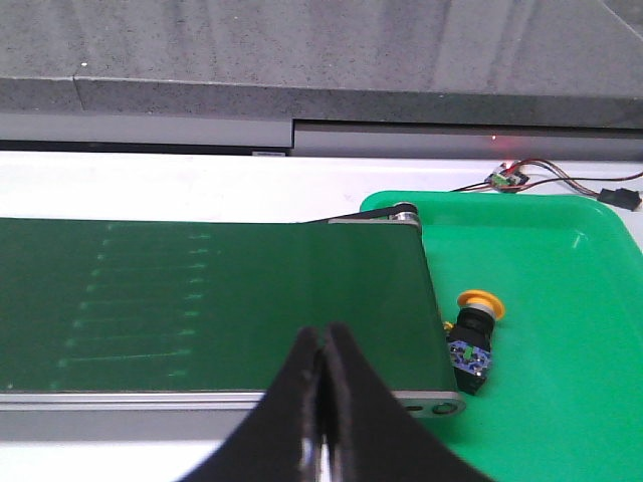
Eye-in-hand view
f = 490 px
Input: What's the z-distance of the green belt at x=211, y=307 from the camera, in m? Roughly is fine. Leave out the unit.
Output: 0.35
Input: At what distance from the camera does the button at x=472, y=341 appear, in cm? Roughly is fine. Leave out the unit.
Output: 38
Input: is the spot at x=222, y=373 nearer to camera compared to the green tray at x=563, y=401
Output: yep
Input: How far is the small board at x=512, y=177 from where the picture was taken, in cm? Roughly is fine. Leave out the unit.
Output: 56
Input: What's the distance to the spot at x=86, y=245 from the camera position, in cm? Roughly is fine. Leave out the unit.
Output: 38
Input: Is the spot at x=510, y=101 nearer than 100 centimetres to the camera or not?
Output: yep
